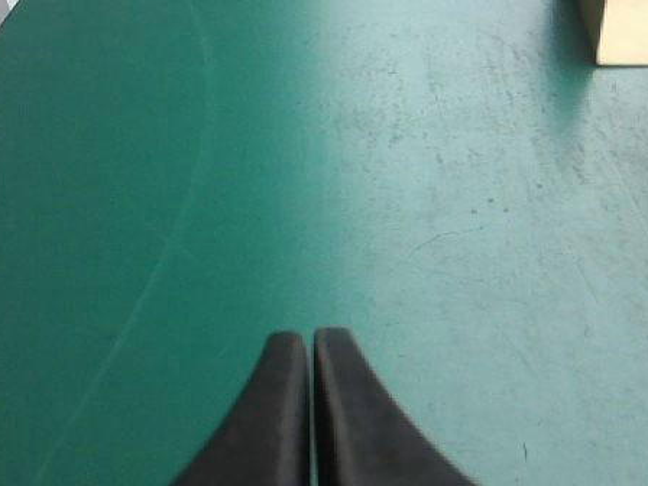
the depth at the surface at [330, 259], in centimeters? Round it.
Approx. 37 cm
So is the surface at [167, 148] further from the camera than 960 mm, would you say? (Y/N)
N
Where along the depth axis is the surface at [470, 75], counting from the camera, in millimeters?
Approx. 488 mm
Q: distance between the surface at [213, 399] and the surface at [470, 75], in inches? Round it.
Approx. 11 in
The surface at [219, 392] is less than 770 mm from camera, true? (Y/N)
Y
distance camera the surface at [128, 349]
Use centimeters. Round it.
Approx. 34 cm
